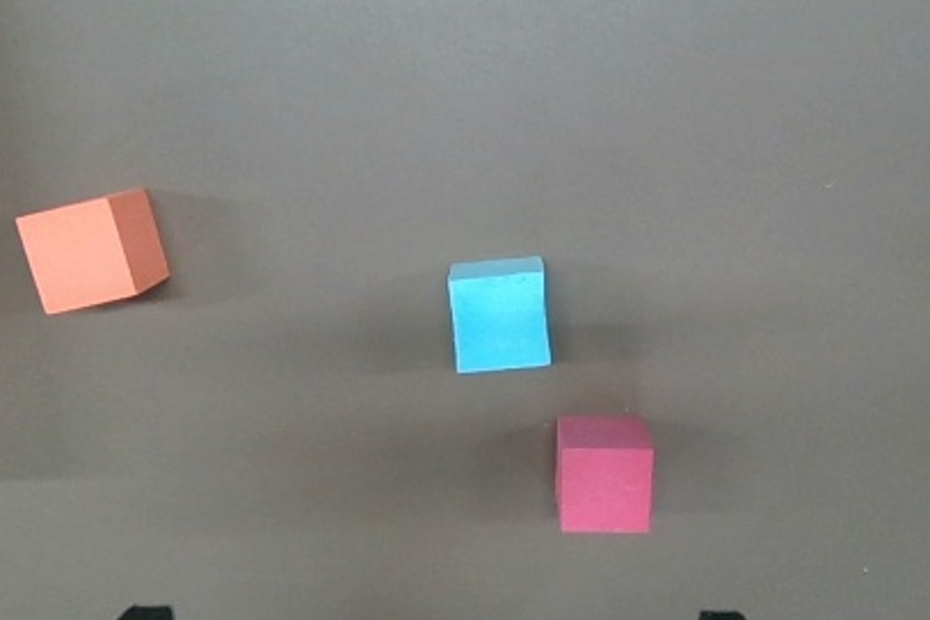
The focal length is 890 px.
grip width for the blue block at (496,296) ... 5.6 centimetres
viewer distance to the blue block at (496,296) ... 54.2 centimetres
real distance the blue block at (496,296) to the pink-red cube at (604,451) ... 12.2 centimetres
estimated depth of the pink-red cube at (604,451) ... 56.3 centimetres
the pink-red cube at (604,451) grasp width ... 6.1 centimetres
